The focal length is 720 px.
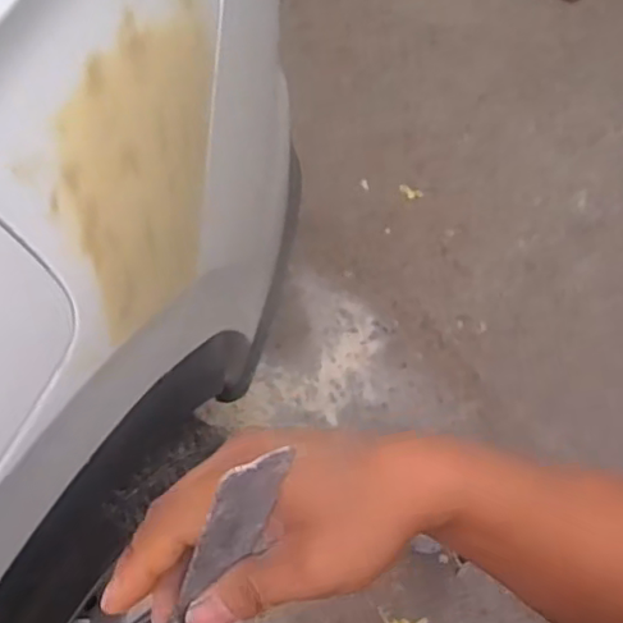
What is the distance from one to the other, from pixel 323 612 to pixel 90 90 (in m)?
1.074

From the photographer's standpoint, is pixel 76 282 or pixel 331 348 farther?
pixel 331 348

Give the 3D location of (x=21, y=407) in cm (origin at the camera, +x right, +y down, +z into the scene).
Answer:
(-21.0, 7.1, 52.7)

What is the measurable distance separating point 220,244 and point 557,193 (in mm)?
1197

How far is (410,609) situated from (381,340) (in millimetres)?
615

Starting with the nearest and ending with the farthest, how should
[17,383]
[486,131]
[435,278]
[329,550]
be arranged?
[329,550] < [17,383] < [435,278] < [486,131]

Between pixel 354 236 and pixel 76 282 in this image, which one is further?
pixel 354 236

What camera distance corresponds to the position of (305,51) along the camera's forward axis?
2.134 meters

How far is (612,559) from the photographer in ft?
1.055

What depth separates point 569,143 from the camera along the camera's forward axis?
1.962 m

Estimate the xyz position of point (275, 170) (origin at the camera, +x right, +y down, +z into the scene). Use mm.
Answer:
(-49, -196, 1055)

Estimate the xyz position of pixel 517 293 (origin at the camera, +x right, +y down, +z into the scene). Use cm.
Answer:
(48.6, -3.9, 168.3)

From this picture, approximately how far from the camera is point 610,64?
6.760 feet

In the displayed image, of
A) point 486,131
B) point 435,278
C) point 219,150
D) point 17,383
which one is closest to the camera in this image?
point 17,383

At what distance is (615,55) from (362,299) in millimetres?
1071

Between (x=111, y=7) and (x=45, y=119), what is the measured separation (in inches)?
4.26

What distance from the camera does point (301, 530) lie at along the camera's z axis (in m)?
0.275

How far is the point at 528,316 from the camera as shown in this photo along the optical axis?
1.649m

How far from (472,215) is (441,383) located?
46.2cm

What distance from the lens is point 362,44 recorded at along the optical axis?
85.10 inches

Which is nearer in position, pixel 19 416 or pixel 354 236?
pixel 19 416

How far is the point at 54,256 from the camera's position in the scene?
54.3cm

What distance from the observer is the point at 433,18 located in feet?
7.312
